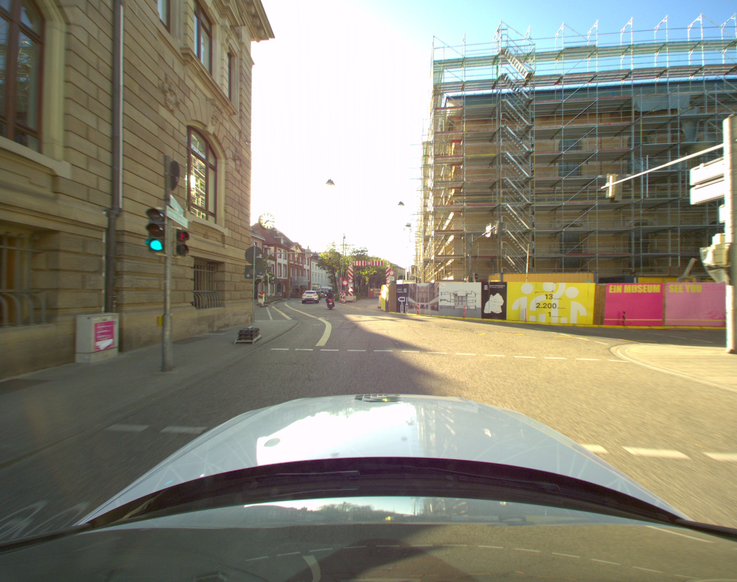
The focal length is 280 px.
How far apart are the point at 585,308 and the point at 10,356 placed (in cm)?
1835

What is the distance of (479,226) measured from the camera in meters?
23.9

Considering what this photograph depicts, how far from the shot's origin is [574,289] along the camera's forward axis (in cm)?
1318

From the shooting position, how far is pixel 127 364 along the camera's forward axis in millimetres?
5771

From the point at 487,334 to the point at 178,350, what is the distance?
9.63 metres

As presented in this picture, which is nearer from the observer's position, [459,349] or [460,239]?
[459,349]

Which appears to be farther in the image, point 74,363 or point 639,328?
point 639,328

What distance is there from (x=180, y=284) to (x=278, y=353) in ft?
14.8

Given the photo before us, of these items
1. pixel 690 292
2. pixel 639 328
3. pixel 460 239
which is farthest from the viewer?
pixel 460 239

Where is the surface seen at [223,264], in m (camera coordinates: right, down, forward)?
(-6.20, -1.03, 11.40)

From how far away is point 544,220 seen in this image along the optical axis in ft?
76.9

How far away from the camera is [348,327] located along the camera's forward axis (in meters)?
11.8

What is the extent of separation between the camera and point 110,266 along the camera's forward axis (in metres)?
6.55

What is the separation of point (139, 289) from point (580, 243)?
94.8 feet

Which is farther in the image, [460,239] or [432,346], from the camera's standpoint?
[460,239]

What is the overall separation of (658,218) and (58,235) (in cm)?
3427

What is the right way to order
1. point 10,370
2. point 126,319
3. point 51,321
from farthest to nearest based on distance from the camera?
point 126,319
point 51,321
point 10,370

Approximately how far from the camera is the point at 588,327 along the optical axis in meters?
12.1

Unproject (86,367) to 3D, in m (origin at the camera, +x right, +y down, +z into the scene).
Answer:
(-5.79, 1.54, 5.55)

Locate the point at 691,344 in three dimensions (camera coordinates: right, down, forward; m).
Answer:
(9.71, 1.67, 8.44)

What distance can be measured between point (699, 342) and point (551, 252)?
545 inches

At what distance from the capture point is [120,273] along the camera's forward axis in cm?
674

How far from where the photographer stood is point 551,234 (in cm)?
2334
